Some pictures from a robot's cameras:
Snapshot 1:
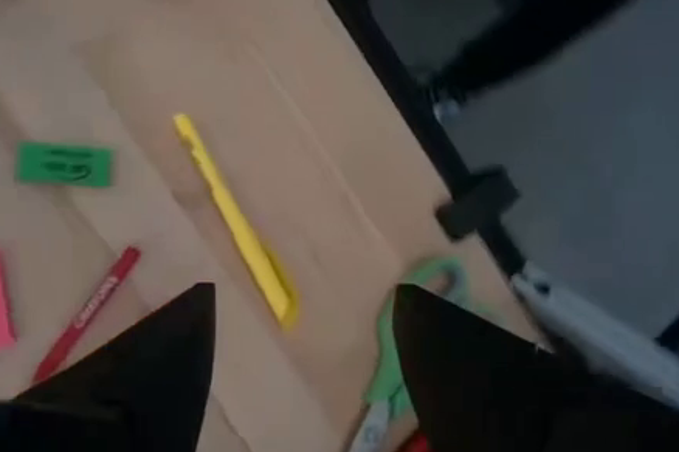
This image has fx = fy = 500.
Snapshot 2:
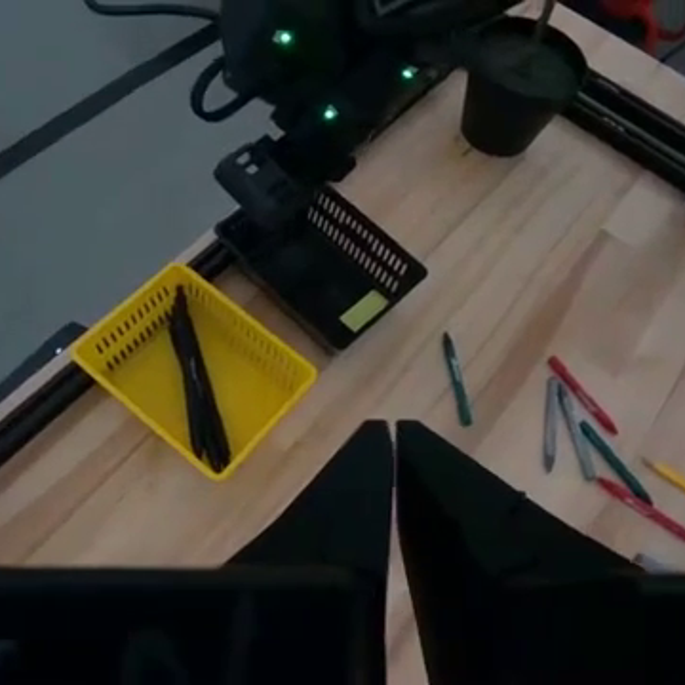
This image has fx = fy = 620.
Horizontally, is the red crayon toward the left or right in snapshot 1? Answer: left
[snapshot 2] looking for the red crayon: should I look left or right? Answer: right
